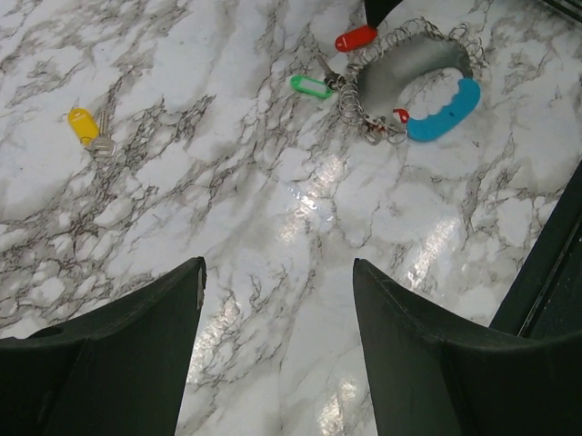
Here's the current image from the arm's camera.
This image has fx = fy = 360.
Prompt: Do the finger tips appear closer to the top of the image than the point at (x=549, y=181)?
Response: no

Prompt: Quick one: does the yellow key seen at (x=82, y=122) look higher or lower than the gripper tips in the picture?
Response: higher

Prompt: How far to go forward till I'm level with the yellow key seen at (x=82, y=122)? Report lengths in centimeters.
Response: 24.5 cm

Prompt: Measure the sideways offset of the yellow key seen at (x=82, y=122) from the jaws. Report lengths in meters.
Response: 0.220 m to the left

